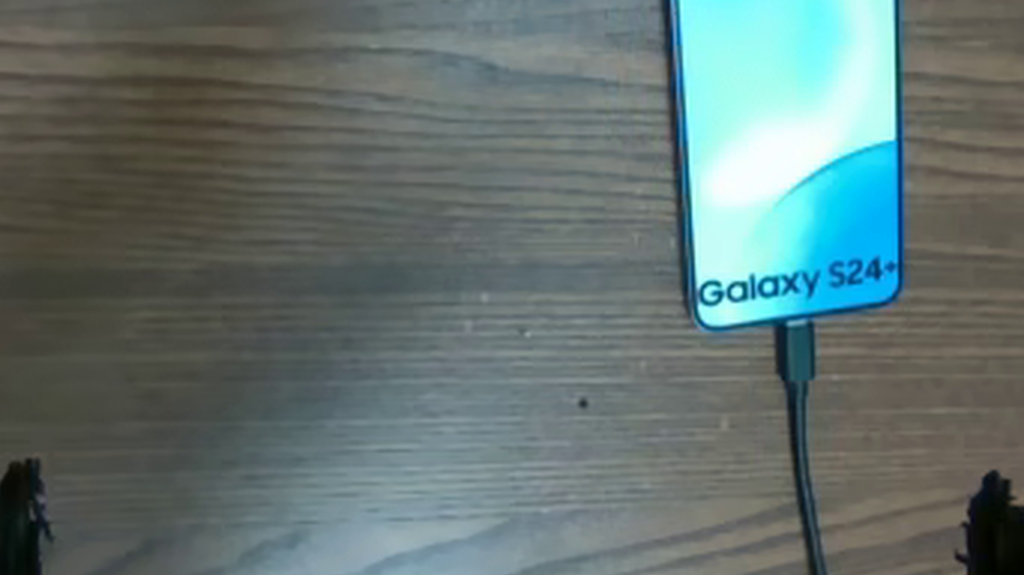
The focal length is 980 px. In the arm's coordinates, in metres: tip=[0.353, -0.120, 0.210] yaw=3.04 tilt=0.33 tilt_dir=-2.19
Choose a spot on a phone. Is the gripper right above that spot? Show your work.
Phone: pixel (785, 76)
Spot straight below the gripper: (392, 191)
Offset right in the picture: about 0.125 m
Offset up in the picture: about 0.037 m
Picture right, in the arm's axes = (cos(yaw), sin(yaw)) = (cos(3.04), sin(3.04)) = (-0.995, 0.101)
Picture up, in the arm's axes = (-sin(yaw), cos(yaw)) = (-0.101, -0.995)
Move = offset right * picture right + offset up * picture up = 0.125 * (-0.995, 0.101) + 0.037 * (-0.101, -0.995) = (-0.128, -0.024) m
New position = tip + move = (0.353, -0.120) + (-0.128, -0.024) = (0.225, -0.144) m
Length of the move = sqrt((-0.128)^2 + (-0.024)^2) = 0.130 m
Lined up (within 0.02 m)? 0.130 >= 0.02, so no
